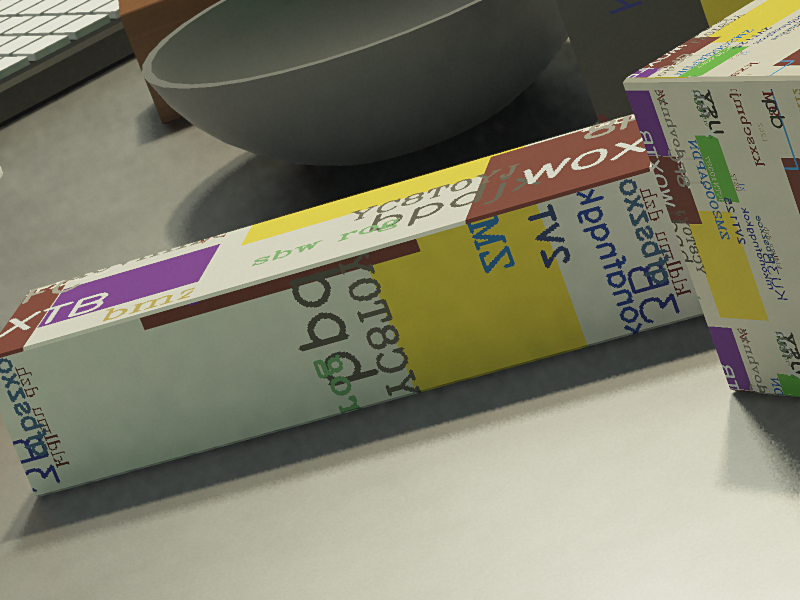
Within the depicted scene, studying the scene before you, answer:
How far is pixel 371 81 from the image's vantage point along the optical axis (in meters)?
0.958

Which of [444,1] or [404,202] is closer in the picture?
[404,202]

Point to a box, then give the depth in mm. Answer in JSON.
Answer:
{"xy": [343, 307], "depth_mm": 800}

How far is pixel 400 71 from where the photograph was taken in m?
0.957

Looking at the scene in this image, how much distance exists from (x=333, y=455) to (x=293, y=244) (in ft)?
0.196

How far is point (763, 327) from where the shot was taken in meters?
0.717

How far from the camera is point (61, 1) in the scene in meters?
1.311

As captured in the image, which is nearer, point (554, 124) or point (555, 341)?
point (555, 341)

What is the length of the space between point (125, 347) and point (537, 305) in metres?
0.101

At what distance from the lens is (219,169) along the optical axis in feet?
3.485

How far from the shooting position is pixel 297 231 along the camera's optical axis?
82.8 centimetres

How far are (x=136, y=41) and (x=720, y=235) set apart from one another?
453 mm

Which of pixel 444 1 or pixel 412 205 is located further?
pixel 444 1

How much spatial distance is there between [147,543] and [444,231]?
0.100m

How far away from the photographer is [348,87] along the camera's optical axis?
95.9cm

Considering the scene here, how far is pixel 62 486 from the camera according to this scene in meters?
0.830

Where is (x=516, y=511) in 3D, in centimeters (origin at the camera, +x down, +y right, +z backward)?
(4.5, 2.5, -71.7)

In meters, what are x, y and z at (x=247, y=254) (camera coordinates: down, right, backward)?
(-0.011, -0.037, -0.825)
